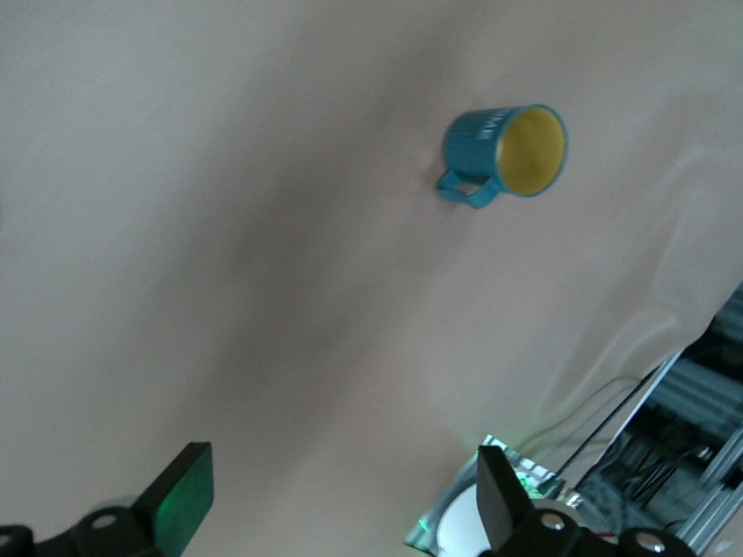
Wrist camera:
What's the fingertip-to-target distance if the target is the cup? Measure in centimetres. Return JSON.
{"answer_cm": 35.1}
